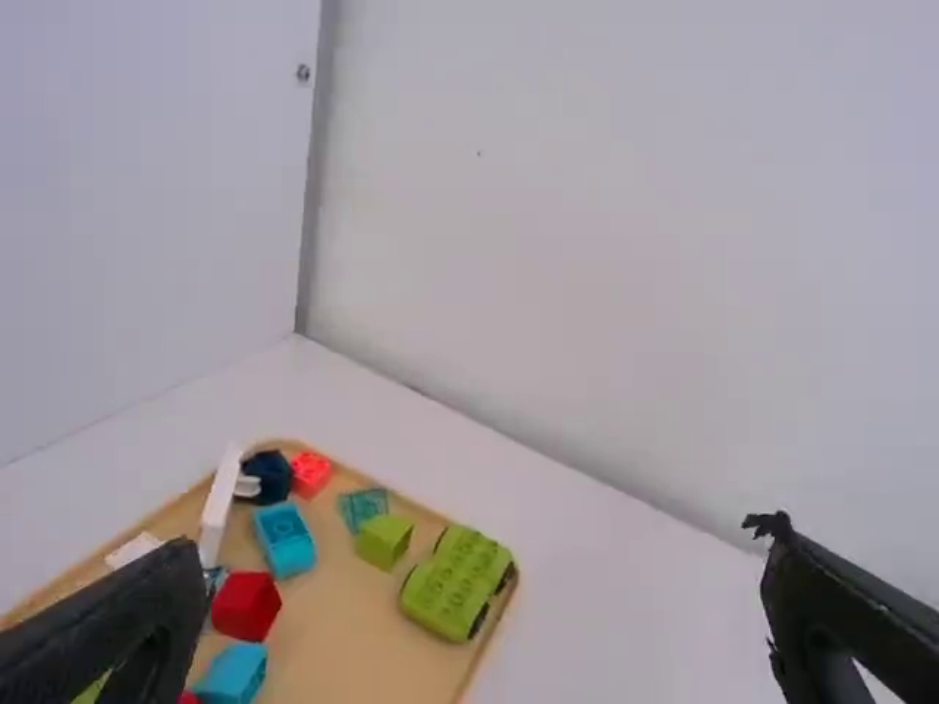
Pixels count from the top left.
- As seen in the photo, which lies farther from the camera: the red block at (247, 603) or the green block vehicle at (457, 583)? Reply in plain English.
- Measured from the camera, the farther of the red block at (247, 603) and the green block vehicle at (457, 583) is the green block vehicle.
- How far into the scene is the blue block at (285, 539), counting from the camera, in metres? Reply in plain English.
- The blue block at (285, 539) lies at roughly 0.43 metres from the camera.
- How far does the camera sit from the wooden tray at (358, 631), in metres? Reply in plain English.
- The camera sees the wooden tray at (358, 631) at a depth of 0.40 metres.
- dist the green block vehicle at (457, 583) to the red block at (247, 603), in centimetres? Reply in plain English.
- The distance from the green block vehicle at (457, 583) to the red block at (247, 603) is 15 centimetres.
